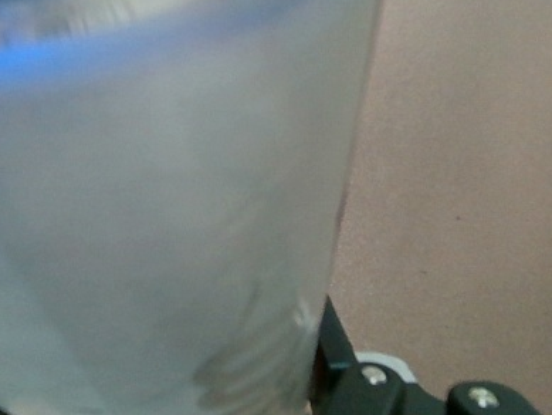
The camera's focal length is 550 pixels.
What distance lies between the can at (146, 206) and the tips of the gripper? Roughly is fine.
About 10 centimetres.
